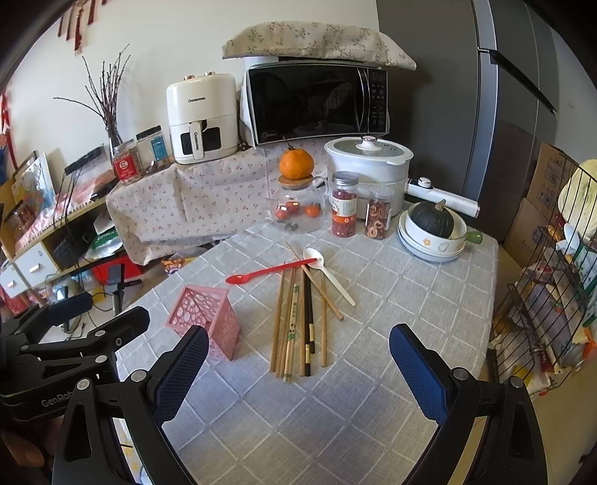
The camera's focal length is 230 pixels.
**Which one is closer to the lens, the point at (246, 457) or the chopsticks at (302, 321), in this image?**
Going with the point at (246, 457).

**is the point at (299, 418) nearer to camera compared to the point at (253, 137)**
Yes.

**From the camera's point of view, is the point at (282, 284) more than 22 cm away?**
Yes.

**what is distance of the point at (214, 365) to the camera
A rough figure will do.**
32 cm or so.

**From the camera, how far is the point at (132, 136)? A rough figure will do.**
The camera is 68 cm from the point at (132, 136).

